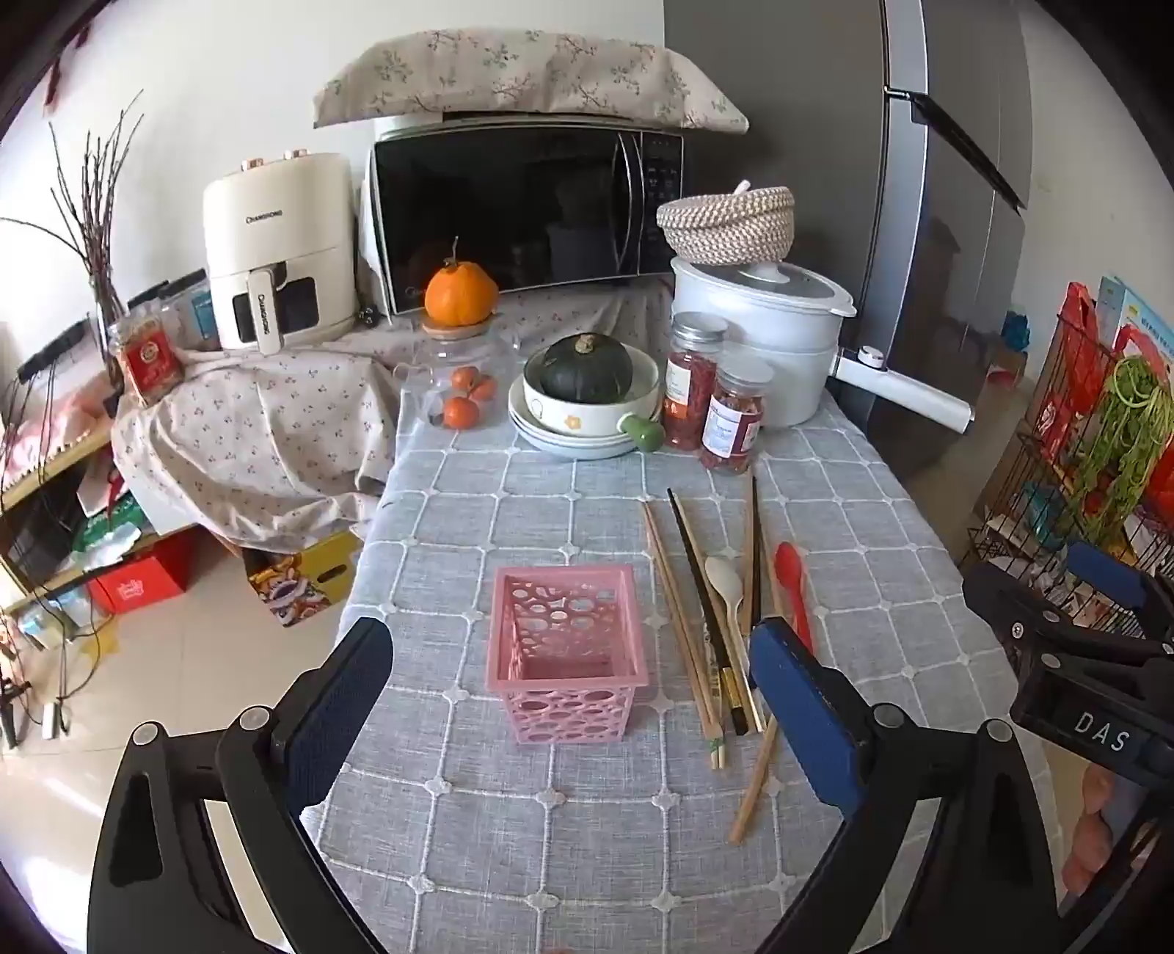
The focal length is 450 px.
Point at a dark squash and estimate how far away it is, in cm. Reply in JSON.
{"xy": [585, 369], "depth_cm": 44.7}
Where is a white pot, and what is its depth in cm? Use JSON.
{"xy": [784, 312], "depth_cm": 41.6}
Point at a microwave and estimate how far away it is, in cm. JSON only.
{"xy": [544, 200], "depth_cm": 52.6}
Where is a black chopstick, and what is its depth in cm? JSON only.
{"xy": [690, 555], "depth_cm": 37.9}
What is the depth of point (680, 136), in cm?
51.4
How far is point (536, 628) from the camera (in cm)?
28.4
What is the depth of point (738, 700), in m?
0.274
